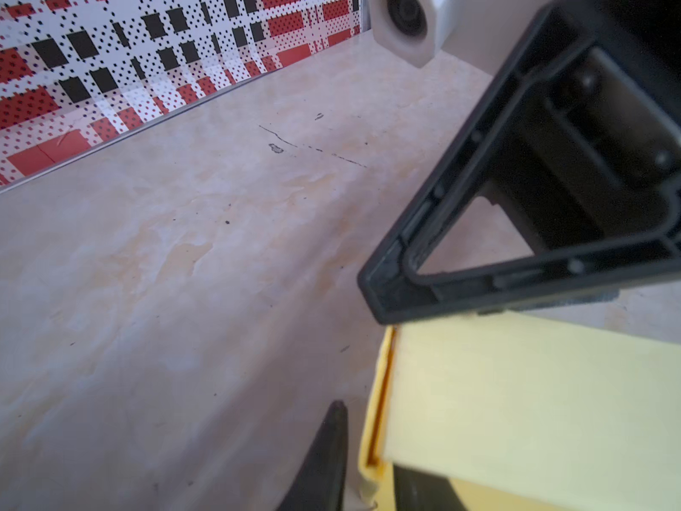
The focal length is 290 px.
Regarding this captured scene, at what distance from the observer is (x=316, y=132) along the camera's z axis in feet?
1.08

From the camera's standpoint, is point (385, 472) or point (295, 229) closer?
point (385, 472)

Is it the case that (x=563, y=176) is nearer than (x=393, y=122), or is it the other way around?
(x=563, y=176)

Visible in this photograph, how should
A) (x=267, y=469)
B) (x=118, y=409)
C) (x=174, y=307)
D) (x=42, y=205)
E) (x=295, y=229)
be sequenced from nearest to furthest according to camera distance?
1. (x=267, y=469)
2. (x=118, y=409)
3. (x=174, y=307)
4. (x=295, y=229)
5. (x=42, y=205)

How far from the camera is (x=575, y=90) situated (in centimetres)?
6.2

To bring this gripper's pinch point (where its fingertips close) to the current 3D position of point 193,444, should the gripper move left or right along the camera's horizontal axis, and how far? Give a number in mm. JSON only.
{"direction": "left", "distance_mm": 82}

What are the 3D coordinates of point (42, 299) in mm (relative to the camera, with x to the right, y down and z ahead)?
(-201, 28, 218)

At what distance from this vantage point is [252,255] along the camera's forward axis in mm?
227

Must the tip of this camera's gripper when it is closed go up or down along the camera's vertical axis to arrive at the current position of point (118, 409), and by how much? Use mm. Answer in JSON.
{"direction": "down", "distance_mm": 27}

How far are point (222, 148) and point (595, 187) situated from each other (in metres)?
0.33

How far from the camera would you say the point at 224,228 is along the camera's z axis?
0.25 m

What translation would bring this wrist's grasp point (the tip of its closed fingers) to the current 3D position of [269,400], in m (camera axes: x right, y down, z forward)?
(-0.047, 0.024, 0.070)

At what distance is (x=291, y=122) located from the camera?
1.139 ft

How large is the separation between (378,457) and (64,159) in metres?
0.45

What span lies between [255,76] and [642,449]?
557mm

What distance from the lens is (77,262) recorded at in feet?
0.78

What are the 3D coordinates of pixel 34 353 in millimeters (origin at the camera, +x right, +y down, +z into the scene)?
(-183, 55, 194)

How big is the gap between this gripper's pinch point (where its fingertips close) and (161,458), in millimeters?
121

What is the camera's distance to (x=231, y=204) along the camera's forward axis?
0.869 ft

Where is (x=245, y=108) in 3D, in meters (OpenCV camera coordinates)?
(-0.116, -0.172, 0.371)

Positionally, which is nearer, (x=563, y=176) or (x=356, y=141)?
(x=563, y=176)

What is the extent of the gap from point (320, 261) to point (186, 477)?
0.13m

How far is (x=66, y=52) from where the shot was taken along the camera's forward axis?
33.3 centimetres

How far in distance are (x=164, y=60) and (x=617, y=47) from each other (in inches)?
19.19

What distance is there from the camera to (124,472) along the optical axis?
0.15 metres

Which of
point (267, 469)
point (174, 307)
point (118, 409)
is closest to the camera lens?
point (267, 469)

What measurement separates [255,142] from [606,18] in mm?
312
